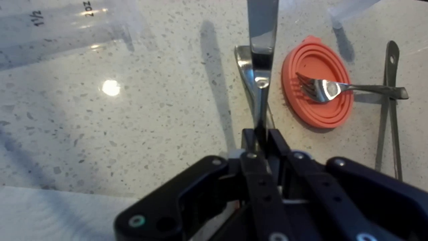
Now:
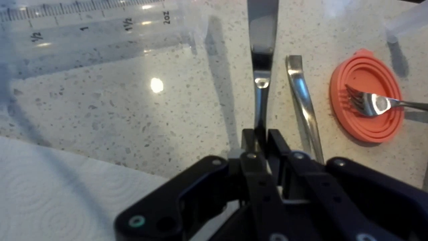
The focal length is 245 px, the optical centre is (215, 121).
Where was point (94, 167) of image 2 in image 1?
[12, 197]
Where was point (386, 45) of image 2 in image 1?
[331, 30]
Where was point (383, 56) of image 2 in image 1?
[329, 41]
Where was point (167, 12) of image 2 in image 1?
[88, 3]
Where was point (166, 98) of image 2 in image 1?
[101, 103]
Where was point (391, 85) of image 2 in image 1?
[339, 70]
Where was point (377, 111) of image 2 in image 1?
[328, 97]
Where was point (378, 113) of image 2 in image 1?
[329, 98]
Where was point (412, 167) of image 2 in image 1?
[364, 147]
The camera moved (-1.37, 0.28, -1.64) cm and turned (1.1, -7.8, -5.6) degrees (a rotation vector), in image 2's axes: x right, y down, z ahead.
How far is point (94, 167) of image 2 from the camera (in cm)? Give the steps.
Match in image 1: (12, 197)
Lens distortion: small
Corrected for the turn = (12, 197) rotated by (-1.1, 7.8, 5.6) degrees = (56, 178)
Disparity in x = 56 - 94 = -38 px
Pixels from centre = 56 - 215 = -159 px
Depth = (focal length * move right - pixels from centre * move ahead) / disparity = (245 * (-1.37) - (-159) * (-1.64)) / (-38) = (-335.65 - 260.76) / (-38) = -596.41 / (-38) = 15.7 cm
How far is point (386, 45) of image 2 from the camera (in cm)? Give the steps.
Match in image 1: (331, 30)
Lens distortion: small
Corrected for the turn = (331, 30) rotated by (-1.1, 7.8, 5.6) degrees = (383, 42)
Disparity in x = 383 - 386 = -3 px, too small to triangulate
Estimated depth: about 28.6 cm
